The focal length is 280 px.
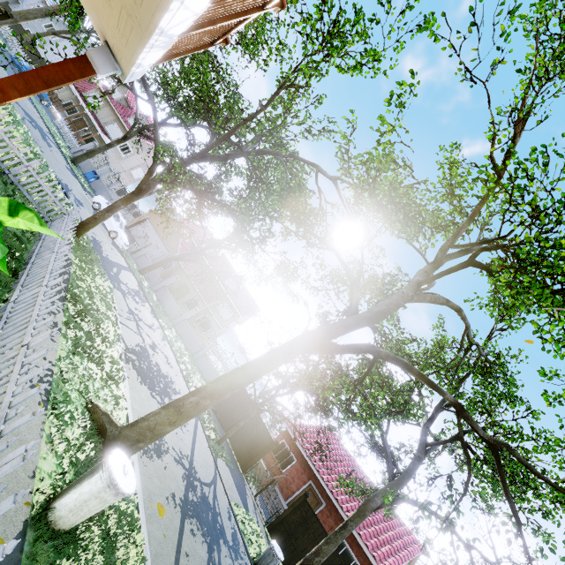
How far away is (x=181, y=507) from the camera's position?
7723 mm

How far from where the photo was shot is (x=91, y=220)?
1292 cm

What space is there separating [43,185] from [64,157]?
18792 mm

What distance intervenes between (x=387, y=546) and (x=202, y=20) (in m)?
24.5

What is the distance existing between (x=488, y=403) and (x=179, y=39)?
15197mm

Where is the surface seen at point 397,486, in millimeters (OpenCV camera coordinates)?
(4989, 8851, 12234)

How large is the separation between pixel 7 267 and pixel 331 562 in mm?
16521

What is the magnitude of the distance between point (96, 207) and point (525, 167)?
25.4 meters

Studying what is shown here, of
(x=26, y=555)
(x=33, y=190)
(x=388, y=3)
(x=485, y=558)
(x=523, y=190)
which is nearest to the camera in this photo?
(x=26, y=555)

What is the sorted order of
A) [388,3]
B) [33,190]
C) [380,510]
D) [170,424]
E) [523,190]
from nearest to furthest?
[170,424], [523,190], [388,3], [33,190], [380,510]

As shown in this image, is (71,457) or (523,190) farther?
(523,190)

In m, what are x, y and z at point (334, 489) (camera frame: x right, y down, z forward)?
(3.49, 13.99, 19.09)

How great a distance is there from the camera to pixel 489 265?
7.43 metres

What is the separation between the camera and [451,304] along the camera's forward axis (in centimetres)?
900

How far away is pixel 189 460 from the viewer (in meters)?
10.3

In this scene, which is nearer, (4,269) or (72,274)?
(4,269)

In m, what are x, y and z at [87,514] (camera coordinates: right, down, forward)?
(-2.69, 3.20, 3.90)

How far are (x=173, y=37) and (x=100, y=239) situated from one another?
1941cm

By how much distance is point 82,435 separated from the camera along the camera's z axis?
18.0 feet

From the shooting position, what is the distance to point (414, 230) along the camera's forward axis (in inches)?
490

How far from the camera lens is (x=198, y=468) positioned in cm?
1066

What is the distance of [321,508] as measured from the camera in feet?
61.2

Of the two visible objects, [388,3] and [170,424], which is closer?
[170,424]
